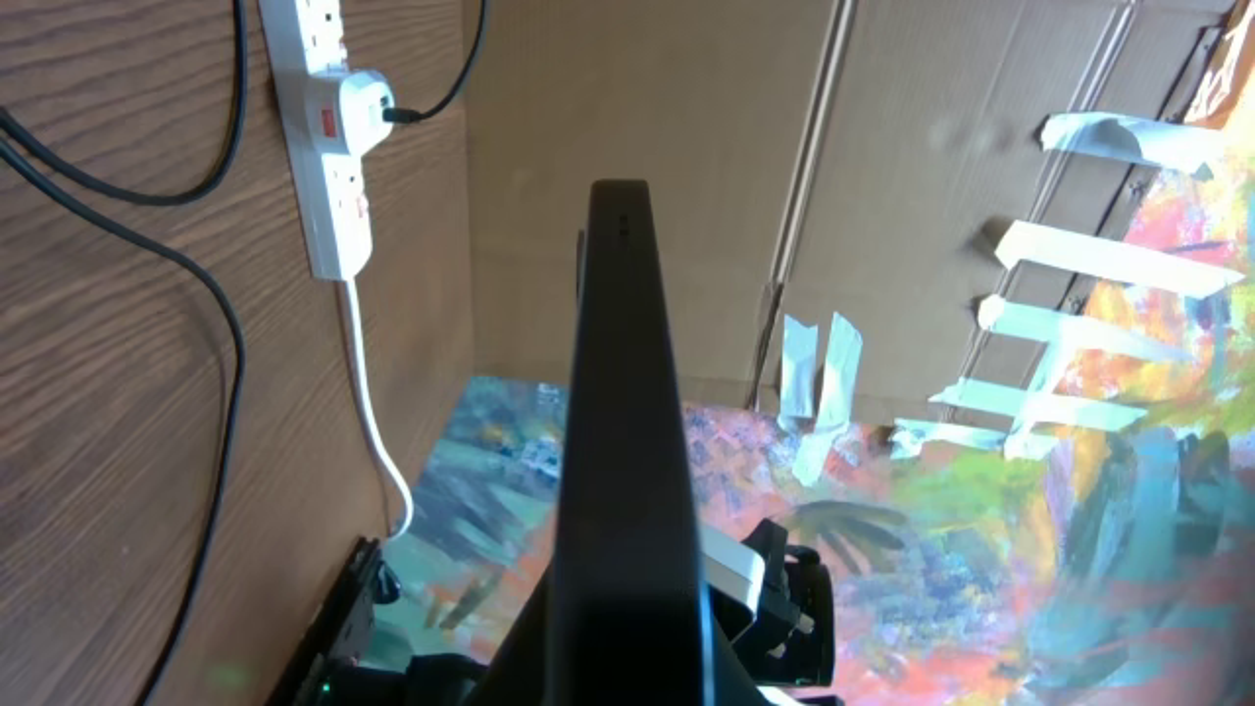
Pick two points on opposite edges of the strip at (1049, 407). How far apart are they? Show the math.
Actual size ~ 28.8 cm
Opposite edges: (945, 390), (1131, 421)
Size in the image = sqrt((1131 - 945)**2 + (421 - 390)**2) = 189 px
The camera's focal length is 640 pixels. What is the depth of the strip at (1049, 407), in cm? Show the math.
Depth = focal length * actual size / size in the image = 640 * 28.8 / 189 = 97.5 cm
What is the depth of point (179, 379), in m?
0.350
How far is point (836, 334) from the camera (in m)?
0.903
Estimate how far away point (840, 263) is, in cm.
85.1
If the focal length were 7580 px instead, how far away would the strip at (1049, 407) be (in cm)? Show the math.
Depth = focal length * actual size / size in the image = 7580 * 28.8 / 189 = 1155.0 cm
